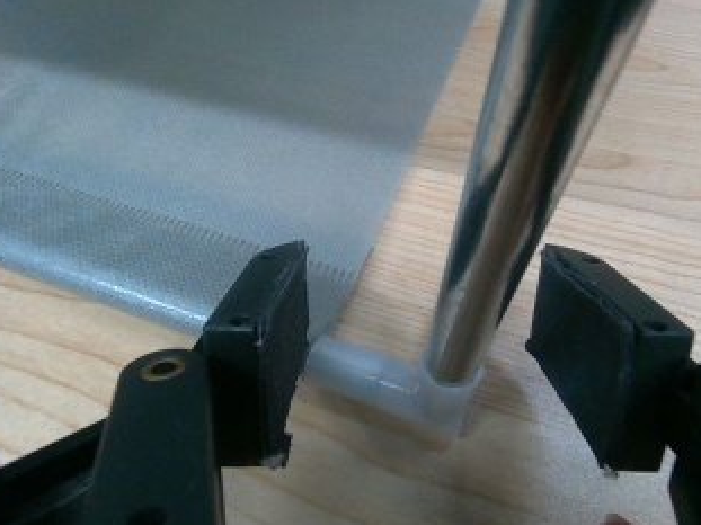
The z-distance from the camera to the spot at x=357, y=343 is 121 mm.
A string stretched from the spot at x=463, y=84 to the spot at x=357, y=343 would measure 110 mm.
Going straight from the spot at x=357, y=325 to the spot at x=255, y=86 covers 103 mm.
The spot at x=16, y=116 lies at roughly 172 mm from the camera.
A string stretched from the spot at x=587, y=289 to the spot at x=16, y=116 would measure 187 mm.
Looking at the spot at x=587, y=289 and the spot at x=400, y=226, the one further back is the spot at x=400, y=226.
